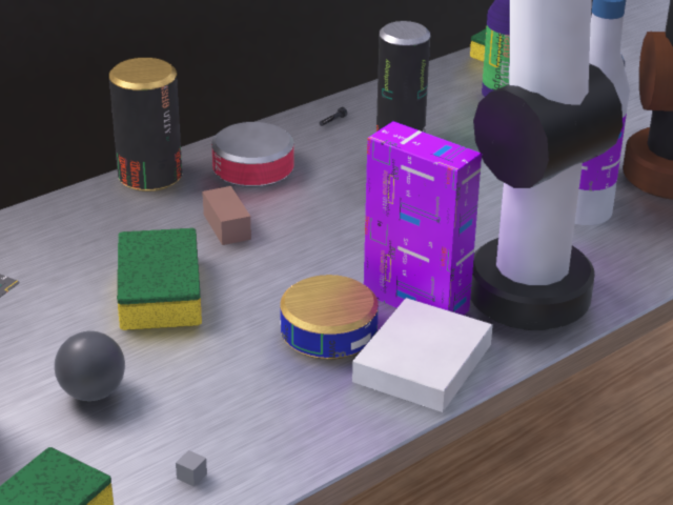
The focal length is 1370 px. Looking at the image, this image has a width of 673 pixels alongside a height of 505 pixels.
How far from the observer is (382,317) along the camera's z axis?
122.3 centimetres

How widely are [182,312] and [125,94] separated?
25.9cm

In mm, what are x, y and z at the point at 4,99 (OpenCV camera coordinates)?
(-394, -182, 1636)

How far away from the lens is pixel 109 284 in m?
1.261

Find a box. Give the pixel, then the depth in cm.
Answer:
(420, 218), 116.7 cm

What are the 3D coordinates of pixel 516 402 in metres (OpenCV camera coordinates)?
(0.154, 0.128, 1.163)

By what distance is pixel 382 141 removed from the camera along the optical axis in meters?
1.157

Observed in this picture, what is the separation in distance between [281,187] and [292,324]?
27.8 centimetres

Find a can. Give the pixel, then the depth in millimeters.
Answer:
(252, 154), 1396 millimeters

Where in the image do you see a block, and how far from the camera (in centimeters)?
[226, 216], 131.2 centimeters

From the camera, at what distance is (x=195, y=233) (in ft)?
4.175

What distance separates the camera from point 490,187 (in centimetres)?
141.4

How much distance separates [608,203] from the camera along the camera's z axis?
1351 millimetres

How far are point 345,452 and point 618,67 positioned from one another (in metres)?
0.466

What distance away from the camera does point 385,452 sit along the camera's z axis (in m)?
1.074

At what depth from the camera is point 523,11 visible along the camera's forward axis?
1.084 m

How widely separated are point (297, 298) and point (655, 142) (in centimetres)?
44.8
